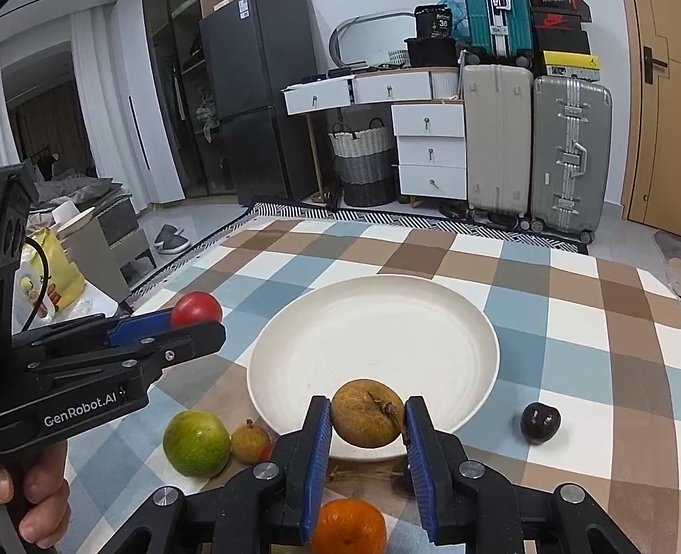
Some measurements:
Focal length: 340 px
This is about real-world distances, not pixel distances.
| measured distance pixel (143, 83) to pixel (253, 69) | 1.6m |
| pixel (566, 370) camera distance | 0.2m |
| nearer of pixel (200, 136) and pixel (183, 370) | pixel (183, 370) |
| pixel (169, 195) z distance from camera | 3.0m |
